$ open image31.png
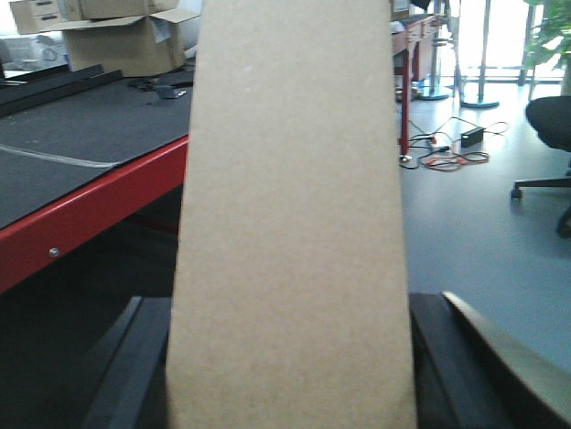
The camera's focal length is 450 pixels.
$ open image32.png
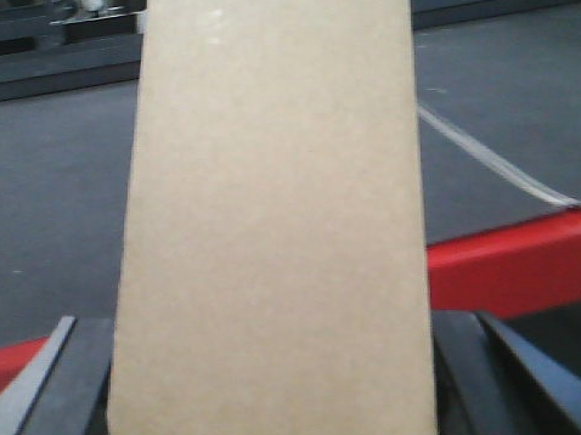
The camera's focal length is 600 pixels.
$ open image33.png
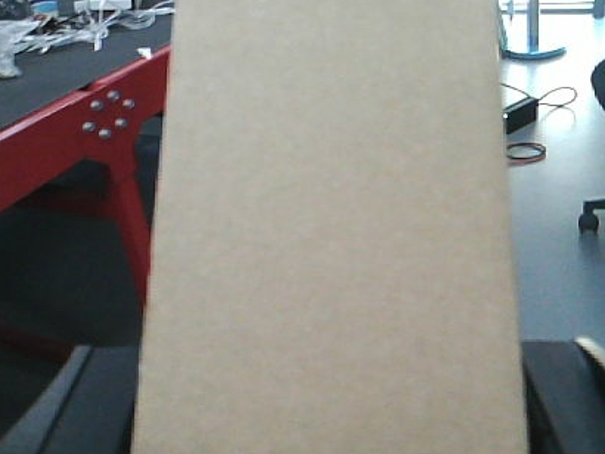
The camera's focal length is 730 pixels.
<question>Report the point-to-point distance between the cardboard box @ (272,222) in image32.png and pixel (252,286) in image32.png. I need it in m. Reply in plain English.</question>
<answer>Best guess: 0.01 metres.</answer>
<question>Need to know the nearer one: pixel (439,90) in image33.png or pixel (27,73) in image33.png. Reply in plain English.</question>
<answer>That would be pixel (439,90) in image33.png.</answer>
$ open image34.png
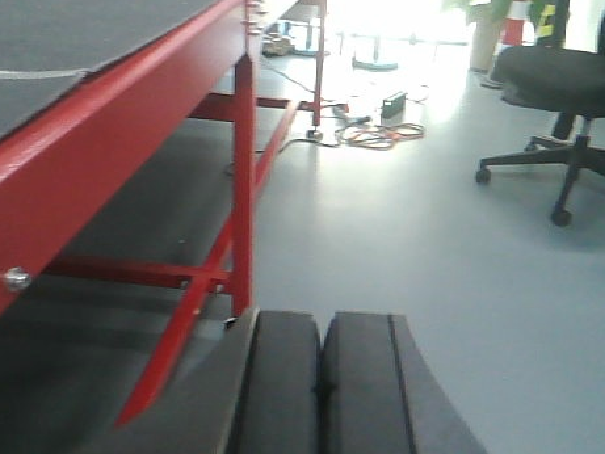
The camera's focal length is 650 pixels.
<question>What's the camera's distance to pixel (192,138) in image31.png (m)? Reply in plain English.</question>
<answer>It's roughly 0.09 metres from the lens.</answer>
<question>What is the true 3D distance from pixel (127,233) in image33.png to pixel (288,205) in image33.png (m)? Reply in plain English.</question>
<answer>Around 1.26 metres.</answer>
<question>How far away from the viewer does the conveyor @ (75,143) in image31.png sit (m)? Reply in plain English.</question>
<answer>Depth: 1.28 metres.</answer>
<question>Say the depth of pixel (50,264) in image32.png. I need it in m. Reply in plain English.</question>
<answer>About 0.71 metres from the camera.</answer>
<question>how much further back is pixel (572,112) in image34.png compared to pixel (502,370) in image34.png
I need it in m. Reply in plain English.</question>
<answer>Depth difference is 0.52 metres.</answer>
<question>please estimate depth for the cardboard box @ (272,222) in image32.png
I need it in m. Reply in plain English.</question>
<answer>Estimated at 0.09 metres.</answer>
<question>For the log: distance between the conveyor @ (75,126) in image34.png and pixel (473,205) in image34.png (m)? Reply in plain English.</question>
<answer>The distance is about 1.82 metres.</answer>
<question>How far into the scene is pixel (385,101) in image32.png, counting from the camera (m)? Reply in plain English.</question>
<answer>0.09 metres, roughly.</answer>
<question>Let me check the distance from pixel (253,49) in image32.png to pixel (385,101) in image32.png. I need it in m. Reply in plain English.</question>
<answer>Roughly 0.02 metres.</answer>
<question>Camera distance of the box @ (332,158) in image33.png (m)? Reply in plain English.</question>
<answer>Depth: 0.09 metres.</answer>
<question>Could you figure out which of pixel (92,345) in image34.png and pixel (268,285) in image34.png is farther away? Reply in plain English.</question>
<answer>Pixel (268,285) in image34.png lies farther out.</answer>
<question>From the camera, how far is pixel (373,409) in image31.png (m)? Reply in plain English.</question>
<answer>Looks like 0.08 metres.</answer>
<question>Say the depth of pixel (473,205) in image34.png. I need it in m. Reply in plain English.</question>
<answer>2.20 metres or so.</answer>
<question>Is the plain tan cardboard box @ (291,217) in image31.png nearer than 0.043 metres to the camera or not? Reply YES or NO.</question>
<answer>NO</answer>
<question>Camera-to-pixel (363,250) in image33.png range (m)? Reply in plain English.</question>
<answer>Depth: 0.09 metres.</answer>
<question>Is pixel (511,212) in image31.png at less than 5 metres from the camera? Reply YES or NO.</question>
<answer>YES</answer>
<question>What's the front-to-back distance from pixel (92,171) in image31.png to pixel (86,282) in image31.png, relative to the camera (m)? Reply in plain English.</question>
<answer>Pixel (86,282) in image31.png sits 1.05 metres further back.</answer>
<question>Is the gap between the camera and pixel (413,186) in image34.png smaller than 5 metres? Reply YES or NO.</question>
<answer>YES</answer>
